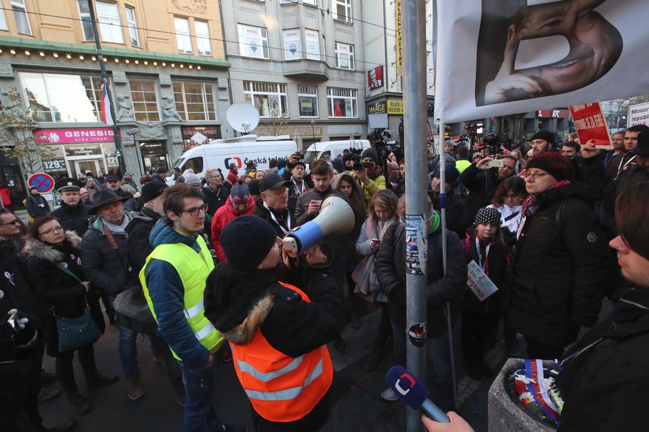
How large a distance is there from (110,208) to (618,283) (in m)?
4.84

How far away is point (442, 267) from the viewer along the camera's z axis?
2346 mm

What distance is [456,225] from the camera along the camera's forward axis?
149 inches

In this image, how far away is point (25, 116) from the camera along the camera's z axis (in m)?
13.4

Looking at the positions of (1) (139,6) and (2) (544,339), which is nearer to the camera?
(2) (544,339)

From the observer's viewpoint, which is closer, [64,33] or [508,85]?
[508,85]

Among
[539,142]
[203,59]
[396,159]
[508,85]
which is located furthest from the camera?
[203,59]

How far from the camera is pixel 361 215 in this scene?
365cm

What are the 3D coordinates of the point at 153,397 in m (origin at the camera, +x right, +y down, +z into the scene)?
(-1.75, 1.86, 3.12)

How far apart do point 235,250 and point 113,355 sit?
3684mm

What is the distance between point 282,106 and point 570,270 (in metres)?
21.9

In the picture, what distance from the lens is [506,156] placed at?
4465mm

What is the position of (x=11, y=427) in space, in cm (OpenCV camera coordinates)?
(-152, 103, 148)

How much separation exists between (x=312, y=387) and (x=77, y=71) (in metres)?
19.8

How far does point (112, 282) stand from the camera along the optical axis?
297 centimetres

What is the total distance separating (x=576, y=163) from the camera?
12.2 ft

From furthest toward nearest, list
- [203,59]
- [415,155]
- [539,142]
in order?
[203,59] → [539,142] → [415,155]

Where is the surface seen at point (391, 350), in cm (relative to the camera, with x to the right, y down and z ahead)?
(77, 155, 353)

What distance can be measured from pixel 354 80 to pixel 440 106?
25323mm

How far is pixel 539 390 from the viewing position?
1437 millimetres

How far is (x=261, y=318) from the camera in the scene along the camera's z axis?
138 cm

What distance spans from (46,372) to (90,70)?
680 inches

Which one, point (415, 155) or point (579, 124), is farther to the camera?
point (579, 124)
